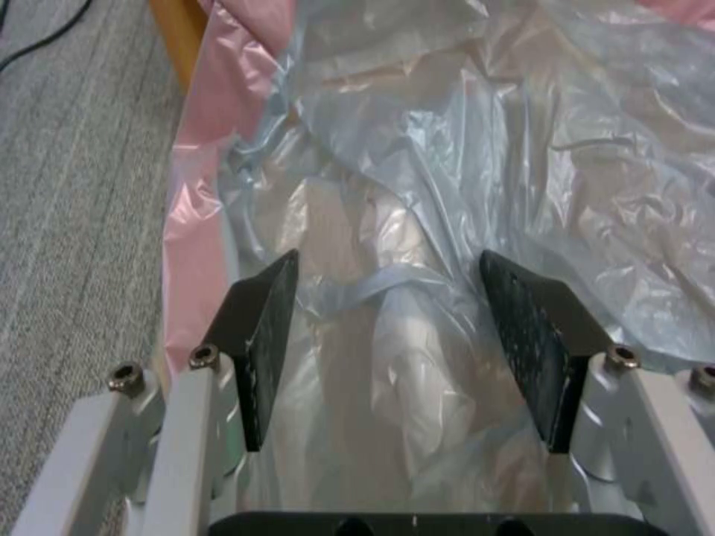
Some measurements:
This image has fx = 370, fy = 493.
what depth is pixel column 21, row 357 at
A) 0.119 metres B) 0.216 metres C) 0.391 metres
C
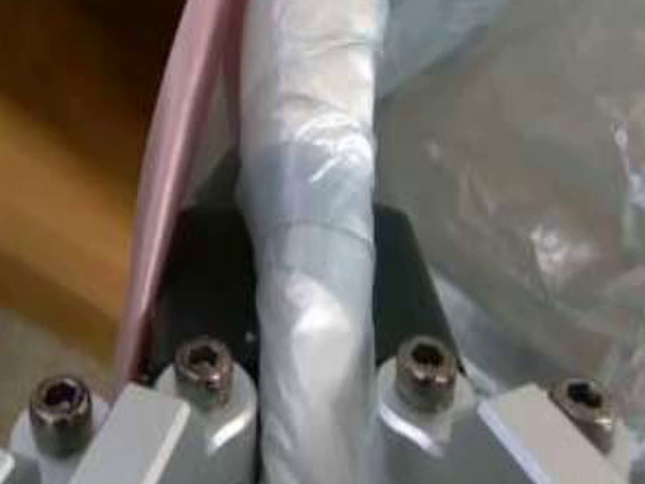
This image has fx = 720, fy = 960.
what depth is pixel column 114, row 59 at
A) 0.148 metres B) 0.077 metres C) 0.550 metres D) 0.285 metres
C
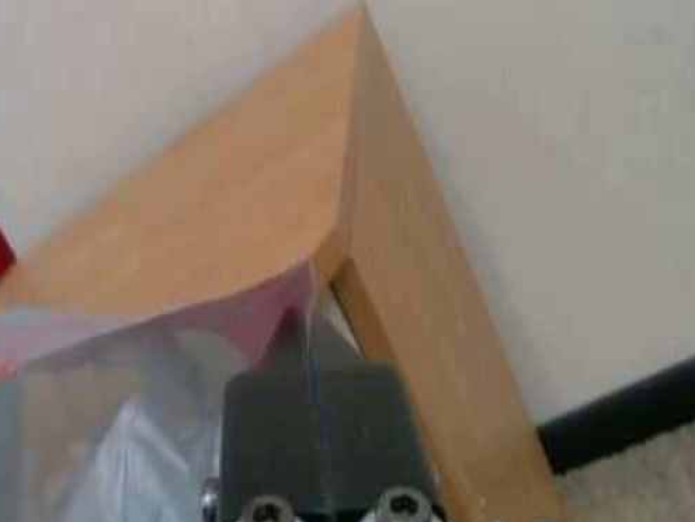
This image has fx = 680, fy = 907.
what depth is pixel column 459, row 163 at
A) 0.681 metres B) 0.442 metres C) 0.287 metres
A
